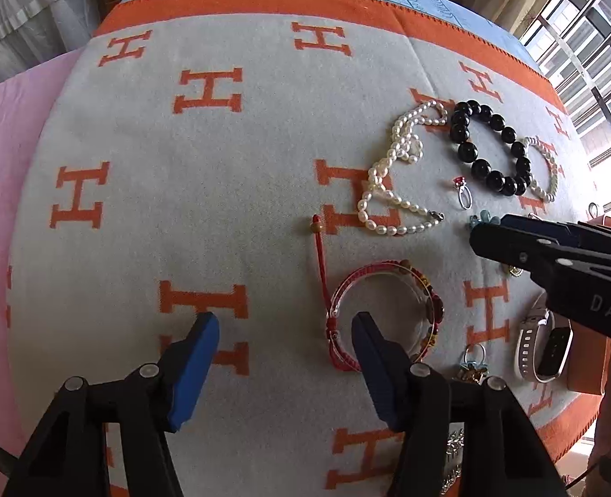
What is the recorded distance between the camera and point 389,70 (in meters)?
0.17

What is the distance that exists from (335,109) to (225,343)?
0.488ft

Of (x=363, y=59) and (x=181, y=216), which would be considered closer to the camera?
(x=181, y=216)

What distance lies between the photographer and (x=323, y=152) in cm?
14.8

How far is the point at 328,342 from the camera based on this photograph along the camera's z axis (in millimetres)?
128

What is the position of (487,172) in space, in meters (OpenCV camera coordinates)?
(0.128, -0.051, 0.155)

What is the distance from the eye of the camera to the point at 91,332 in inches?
4.24

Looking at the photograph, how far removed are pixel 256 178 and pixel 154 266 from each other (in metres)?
0.07

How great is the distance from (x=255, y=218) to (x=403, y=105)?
0.13 metres

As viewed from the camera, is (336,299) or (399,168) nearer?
(336,299)

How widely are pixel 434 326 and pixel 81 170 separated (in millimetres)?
225

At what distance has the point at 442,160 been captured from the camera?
6.38 inches

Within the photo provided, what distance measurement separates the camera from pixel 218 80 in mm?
149

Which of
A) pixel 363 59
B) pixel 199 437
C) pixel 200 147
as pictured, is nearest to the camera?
pixel 199 437

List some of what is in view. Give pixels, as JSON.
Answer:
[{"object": "red cord bracelet", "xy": [383, 313]}]

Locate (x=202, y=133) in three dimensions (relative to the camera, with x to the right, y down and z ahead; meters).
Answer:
(-0.058, -0.066, 0.139)

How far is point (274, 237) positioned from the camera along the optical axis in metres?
0.13

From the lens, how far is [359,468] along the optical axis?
115mm
